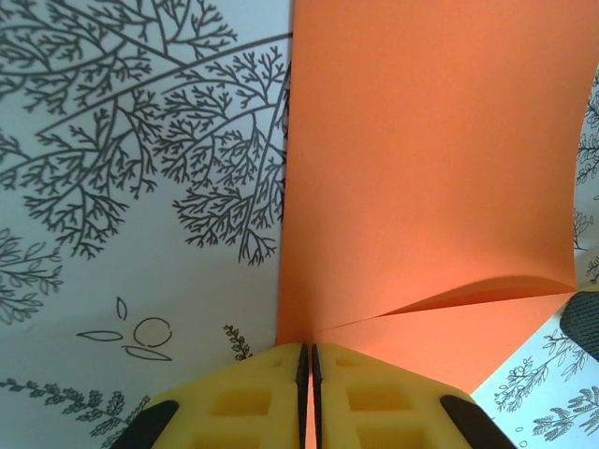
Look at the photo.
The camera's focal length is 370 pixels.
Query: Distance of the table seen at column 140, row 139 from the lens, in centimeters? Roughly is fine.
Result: 6 cm.
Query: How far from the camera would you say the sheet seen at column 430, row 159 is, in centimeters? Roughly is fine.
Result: 9 cm.
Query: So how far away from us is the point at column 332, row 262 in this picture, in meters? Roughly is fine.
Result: 0.09 m.
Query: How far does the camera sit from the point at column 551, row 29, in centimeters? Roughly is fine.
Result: 9 cm.
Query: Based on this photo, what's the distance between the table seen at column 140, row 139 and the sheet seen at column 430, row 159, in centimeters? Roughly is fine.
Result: 7 cm.
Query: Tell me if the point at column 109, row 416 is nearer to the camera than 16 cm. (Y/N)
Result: Y.
